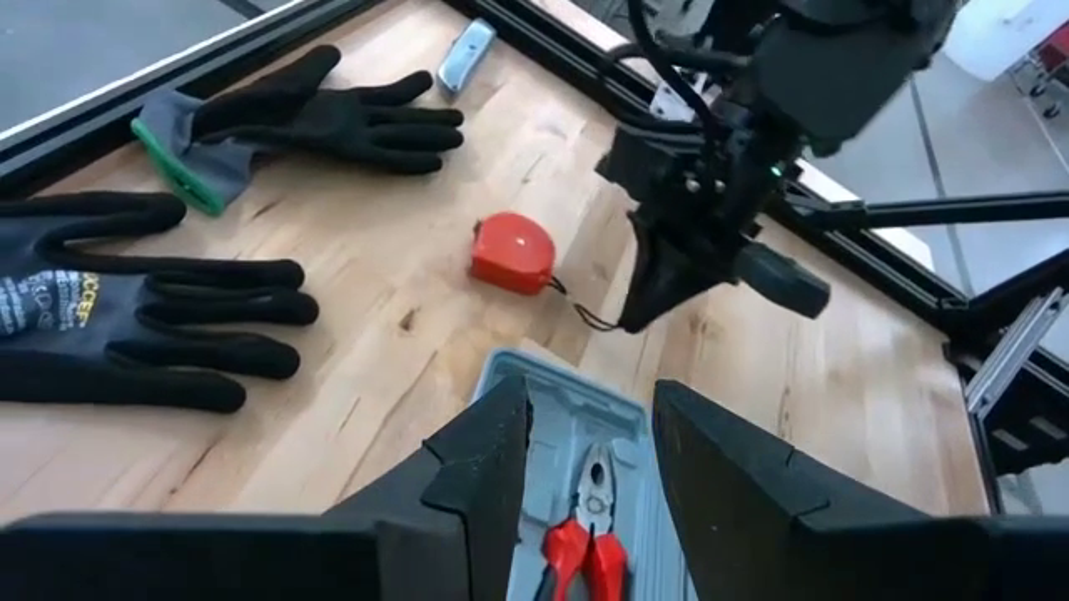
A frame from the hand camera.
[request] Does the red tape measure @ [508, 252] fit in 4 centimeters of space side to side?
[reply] no
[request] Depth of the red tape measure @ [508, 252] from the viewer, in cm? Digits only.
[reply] 38.5
